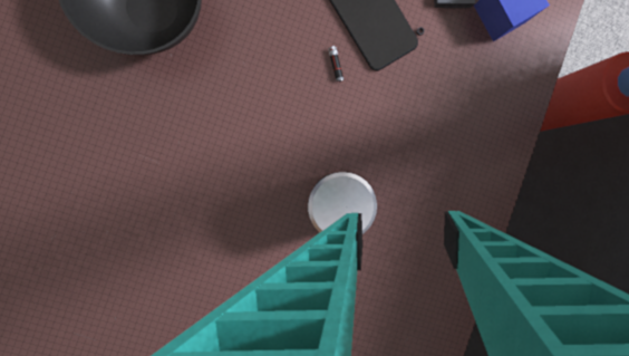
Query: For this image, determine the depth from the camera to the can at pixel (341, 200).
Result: 406 mm
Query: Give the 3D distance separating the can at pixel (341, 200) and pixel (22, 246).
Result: 400 mm
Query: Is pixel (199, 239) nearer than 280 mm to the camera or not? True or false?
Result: false
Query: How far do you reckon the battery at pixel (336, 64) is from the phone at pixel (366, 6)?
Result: 89 mm
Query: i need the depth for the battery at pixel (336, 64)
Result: 505 mm
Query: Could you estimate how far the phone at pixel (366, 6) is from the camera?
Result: 505 mm
